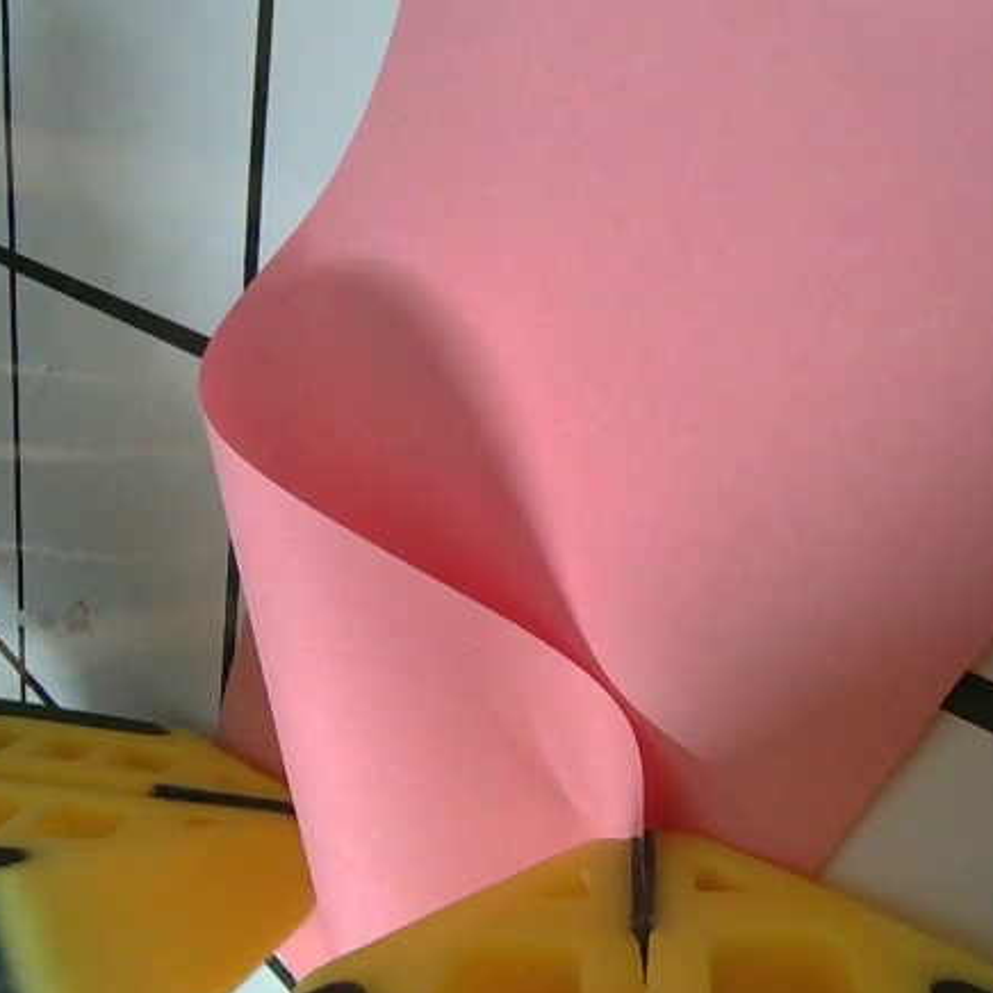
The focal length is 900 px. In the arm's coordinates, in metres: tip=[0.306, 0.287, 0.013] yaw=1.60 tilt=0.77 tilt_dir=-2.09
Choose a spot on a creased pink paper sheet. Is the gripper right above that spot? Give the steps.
Creased pink paper sheet: pixel (700, 351)
Spot straight below the gripper: (662, 878)
Gap right in the image ≈ 0.009 m
Gap up in the image ≈ 0.054 m
Image right, in the arm's axes = (cos(yaw), sin(yaw)) = (cos(1.60), sin(1.60)) = (-0.029, 1.000)
Image up, in the arm's axes = (-sin(yaw), cos(yaw)) = (-1.000, -0.029)
Move = gap right · image right + gap up · image up = 0.009 · (-0.029, 1.000) + 0.054 · (-1.000, -0.029) = (-0.054, 0.007) m
Goal = tip + move = (0.306, 0.287) + (-0.054, 0.007) = (0.252, 0.294) m
Distance to move = √((-0.054)² + 0.007²) = 0.054 m
Lined up (within 0.02 m)? 0.054 ≥ 0.02, so no
